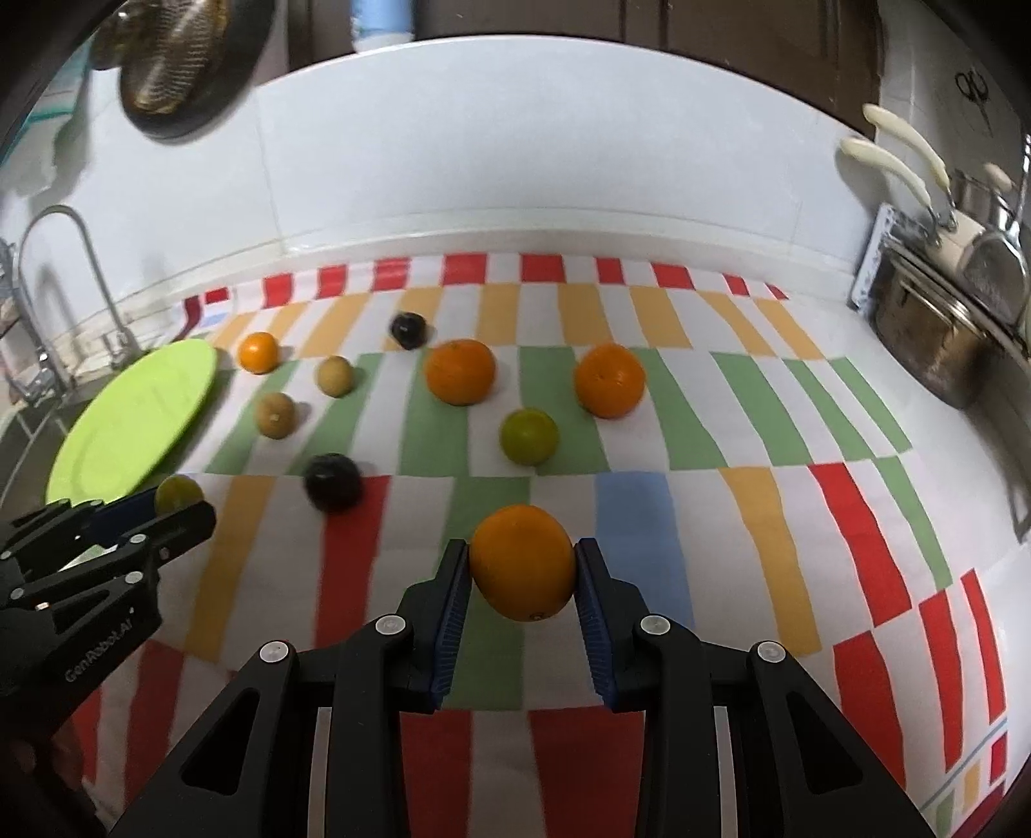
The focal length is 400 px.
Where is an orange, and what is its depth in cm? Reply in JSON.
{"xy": [524, 561], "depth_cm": 10.1}
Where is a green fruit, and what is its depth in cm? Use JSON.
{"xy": [529, 437], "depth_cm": 19.0}
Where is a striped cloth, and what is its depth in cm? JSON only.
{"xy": [773, 419], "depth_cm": 22.8}
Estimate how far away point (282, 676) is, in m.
0.054
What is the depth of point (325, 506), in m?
0.171
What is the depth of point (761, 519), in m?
0.176
